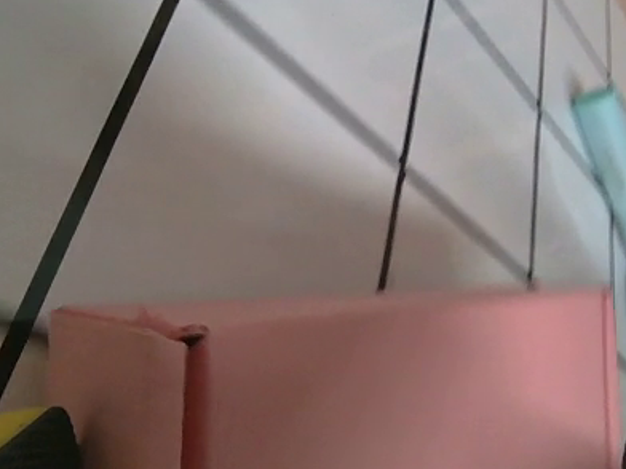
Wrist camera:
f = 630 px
1. Which one is farther, camera-wise: the spot at pixel column 390, row 286 or the spot at pixel column 379, row 393?
the spot at pixel column 390, row 286
2. How far away does the spot at pixel column 117, row 3 sit from the point where this was shot, in mm? No need to be exact.
151 millimeters
3. Compute the depth of the spot at pixel column 90, row 182 in camera coordinates. (in mm) No need to be exact.
138 millimeters
4. What distance is the spot at pixel column 114, row 283 from the camera at, in mm? No need to be exact.
139 millimeters
5. How much is the distance from the spot at pixel column 363, row 251 to the spot at pixel column 379, row 393, in mm? No need to be exact.
89 millimeters
6. How far is the spot at pixel column 117, row 3 from the spot at pixel column 384, row 106, in mm? No need to be exact.
103 millimeters
